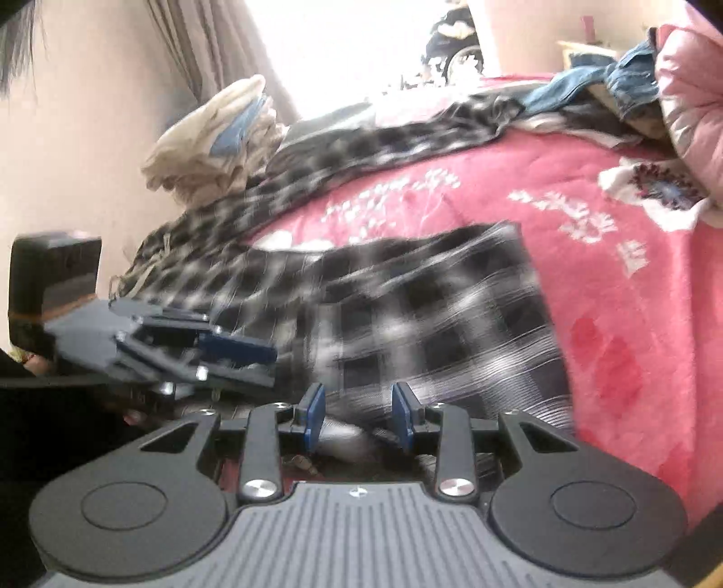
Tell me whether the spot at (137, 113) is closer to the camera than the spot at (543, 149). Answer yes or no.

No.

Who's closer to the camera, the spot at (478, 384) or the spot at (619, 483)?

spot at (619, 483)

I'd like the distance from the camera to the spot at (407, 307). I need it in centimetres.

26.8

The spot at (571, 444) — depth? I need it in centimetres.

6.2

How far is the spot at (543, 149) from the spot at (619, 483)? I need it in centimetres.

48.5

